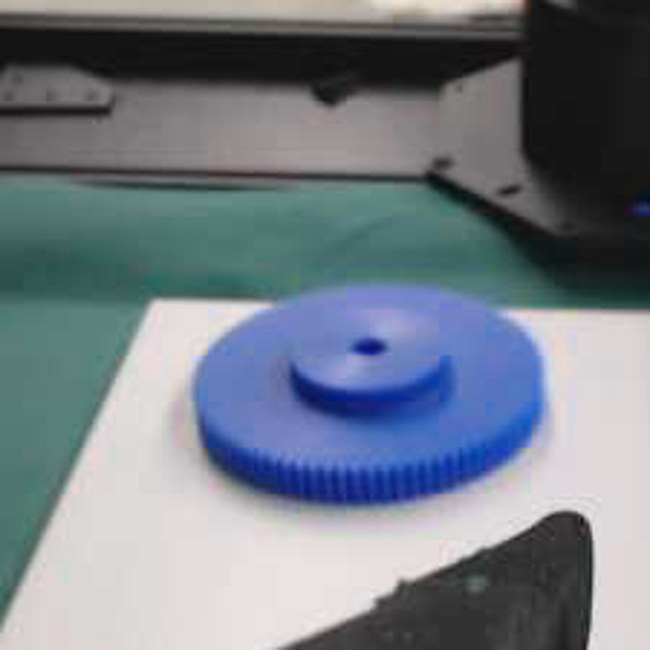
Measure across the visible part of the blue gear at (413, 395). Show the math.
True span: about 11.9 cm
Edge pixels: (195, 395), (544, 395)
Span in the image = 544 - 195 = 349 px
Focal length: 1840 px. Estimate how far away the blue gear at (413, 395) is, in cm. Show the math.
Distance = focal length * true span / span in the image = 1840 * 11.9 / 349 = 62.7 cm
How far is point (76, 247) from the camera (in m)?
0.73
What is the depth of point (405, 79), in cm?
86.0
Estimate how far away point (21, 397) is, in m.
0.66
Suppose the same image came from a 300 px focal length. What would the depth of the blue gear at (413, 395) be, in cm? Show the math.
Distance = focal length * true span / span in the image = 300 * 11.9 / 349 = 10.2 cm
